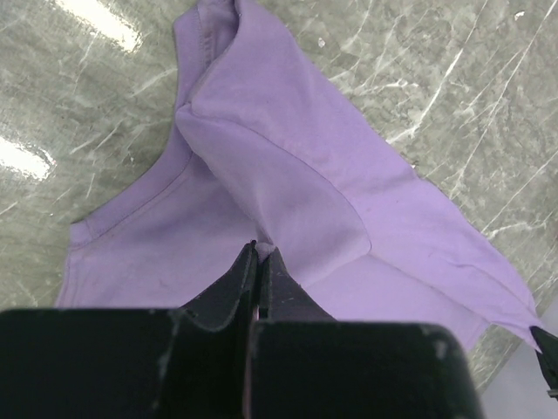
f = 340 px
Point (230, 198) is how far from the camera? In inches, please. Around 11.5in.
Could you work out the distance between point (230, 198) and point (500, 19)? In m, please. That's roughly 0.347m.
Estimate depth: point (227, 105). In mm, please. Looks like 252mm.
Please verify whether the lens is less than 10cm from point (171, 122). no
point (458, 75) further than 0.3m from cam yes
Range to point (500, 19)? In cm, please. Around 36.1cm.
